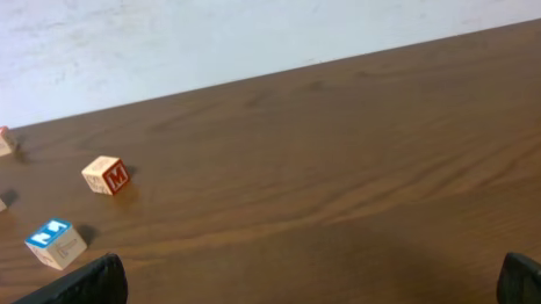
The depth at point (202, 292) is 0.297 m.
In this photo, of point (49, 164) and point (396, 258), the one closer to the camera is point (396, 258).
Point (314, 38) is farther from the camera than point (389, 92) by 0.096 m.
The camera sees point (338, 241) at a depth of 0.308 m.
Measured from the camera, point (40, 160) is 0.527 m away.
The Euclidean distance from point (389, 92) to point (396, 258) measures 0.272 m.
